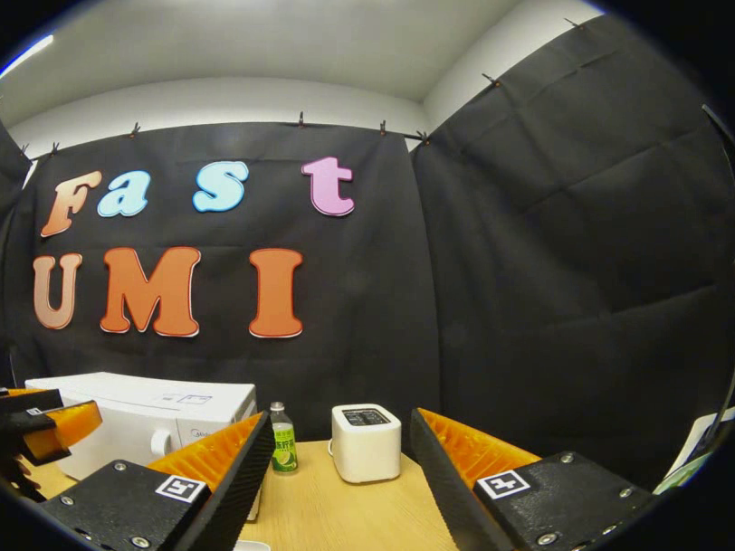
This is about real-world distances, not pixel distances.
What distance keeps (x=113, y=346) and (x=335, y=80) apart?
2877 mm

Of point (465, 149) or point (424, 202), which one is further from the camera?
point (424, 202)

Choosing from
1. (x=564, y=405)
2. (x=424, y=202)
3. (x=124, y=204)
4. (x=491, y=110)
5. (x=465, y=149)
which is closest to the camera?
(x=564, y=405)

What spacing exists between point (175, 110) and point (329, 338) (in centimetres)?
218.7

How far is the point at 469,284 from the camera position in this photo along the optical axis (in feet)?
3.193

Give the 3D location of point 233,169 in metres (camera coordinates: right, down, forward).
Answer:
(-0.503, -0.471, 0.968)

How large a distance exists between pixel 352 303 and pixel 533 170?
762mm

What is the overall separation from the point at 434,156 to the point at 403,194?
1.092 feet

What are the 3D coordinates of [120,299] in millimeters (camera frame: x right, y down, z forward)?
(-808, 81, 699)

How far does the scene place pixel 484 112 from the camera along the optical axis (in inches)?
36.15

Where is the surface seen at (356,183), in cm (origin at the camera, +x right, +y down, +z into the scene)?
(-4.0, -43.4, 115.0)

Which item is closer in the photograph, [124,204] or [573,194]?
[573,194]

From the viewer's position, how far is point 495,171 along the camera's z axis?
0.872m

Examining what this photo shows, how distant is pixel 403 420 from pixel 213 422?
2.442ft

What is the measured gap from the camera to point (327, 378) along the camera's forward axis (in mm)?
868

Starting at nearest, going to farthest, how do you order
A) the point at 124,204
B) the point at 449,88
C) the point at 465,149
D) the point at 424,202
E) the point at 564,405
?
the point at 564,405, the point at 124,204, the point at 465,149, the point at 424,202, the point at 449,88

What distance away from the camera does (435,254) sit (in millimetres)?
1137

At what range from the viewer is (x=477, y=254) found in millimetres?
951

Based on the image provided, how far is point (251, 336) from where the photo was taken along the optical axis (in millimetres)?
838

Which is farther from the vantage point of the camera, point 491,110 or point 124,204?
point 491,110

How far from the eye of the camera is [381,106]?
7.554 ft

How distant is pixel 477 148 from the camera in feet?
3.195

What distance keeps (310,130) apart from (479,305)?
1100 mm
